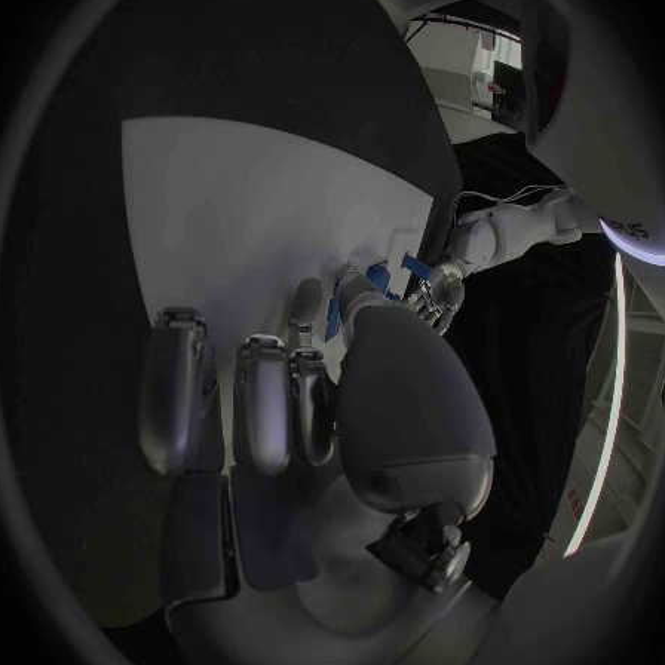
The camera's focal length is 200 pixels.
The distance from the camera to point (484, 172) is 87.5 cm.
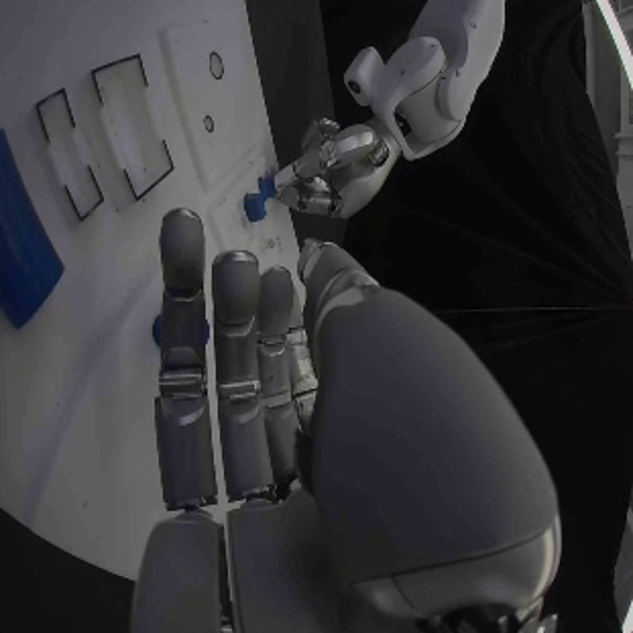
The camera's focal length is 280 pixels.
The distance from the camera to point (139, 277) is 16.3 cm.
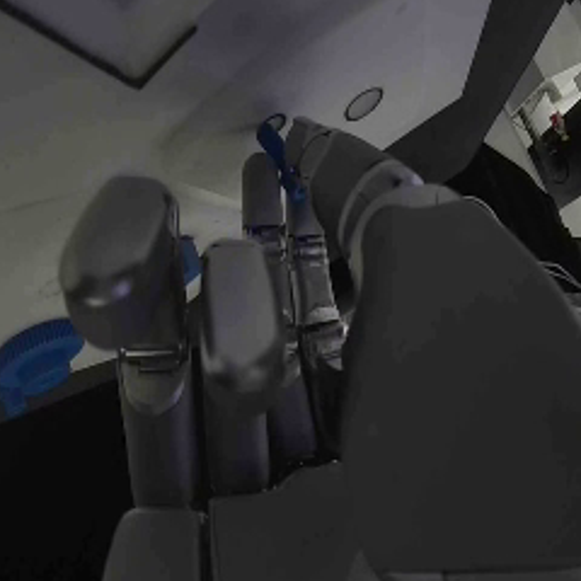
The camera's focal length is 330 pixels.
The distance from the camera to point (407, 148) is 27.2 cm.
